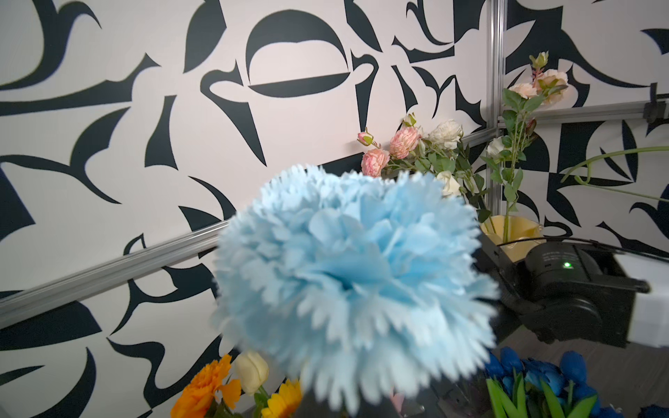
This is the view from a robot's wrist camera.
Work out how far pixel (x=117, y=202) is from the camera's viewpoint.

Around 0.37 meters

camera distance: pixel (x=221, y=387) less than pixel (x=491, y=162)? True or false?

True

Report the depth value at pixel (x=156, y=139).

Around 0.38 meters

